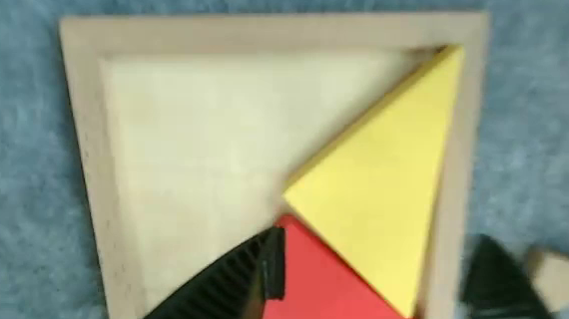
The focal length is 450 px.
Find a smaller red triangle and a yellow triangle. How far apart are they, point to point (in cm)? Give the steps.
Smaller red triangle: pixel (329, 305), depth ≈ 15.8 cm
Yellow triangle: pixel (365, 191), depth ≈ 14.5 cm
Difference in the image plane ≈ 4.2 cm
Depth difference = 15.8 - 14.5 = 1.3 cm
Straight-line distance = sqrt(difference in the image plane^2 + depth difference^2) = sqrt(4.2^2 + 1.3^2) = 4.4 cm
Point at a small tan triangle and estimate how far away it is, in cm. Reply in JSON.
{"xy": [565, 280], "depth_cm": 16.3}
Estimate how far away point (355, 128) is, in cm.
14.2
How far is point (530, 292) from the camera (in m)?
0.10
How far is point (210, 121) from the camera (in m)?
0.14
